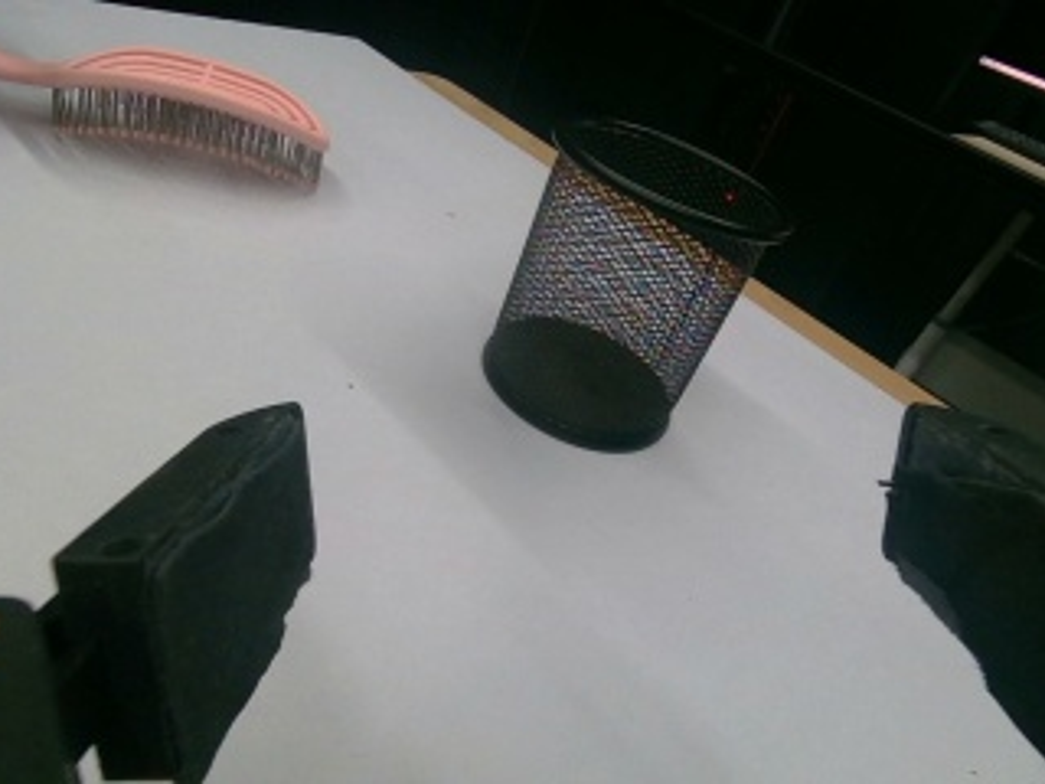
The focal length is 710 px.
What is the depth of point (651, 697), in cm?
18.7
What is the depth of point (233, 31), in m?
0.518
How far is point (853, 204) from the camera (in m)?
1.611
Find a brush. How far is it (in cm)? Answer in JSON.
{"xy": [142, 93], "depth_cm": 31.8}
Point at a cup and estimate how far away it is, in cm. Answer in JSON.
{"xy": [654, 233], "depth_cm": 21.9}
